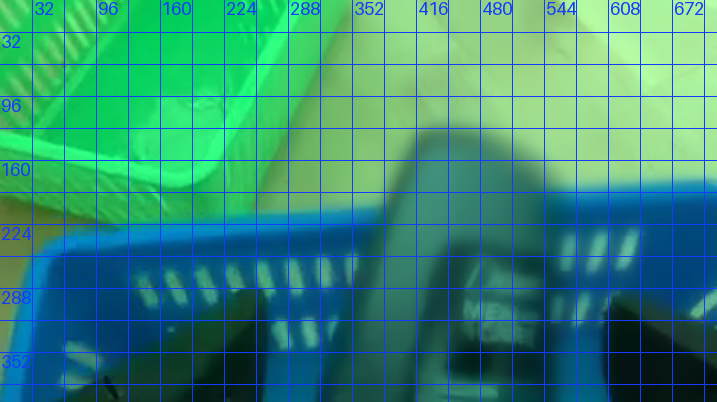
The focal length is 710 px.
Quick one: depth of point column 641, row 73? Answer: 26.3 centimetres
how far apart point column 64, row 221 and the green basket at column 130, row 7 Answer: 10.8 centimetres
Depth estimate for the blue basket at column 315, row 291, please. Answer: 17.1 centimetres
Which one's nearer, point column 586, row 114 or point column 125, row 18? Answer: point column 586, row 114
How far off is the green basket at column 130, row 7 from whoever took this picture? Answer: 29.6 centimetres
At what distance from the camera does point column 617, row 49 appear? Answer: 27.1 centimetres
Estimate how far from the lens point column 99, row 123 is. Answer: 26.0 centimetres
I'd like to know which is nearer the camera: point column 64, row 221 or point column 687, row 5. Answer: point column 64, row 221
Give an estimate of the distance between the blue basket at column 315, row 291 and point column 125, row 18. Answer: 17.9 centimetres
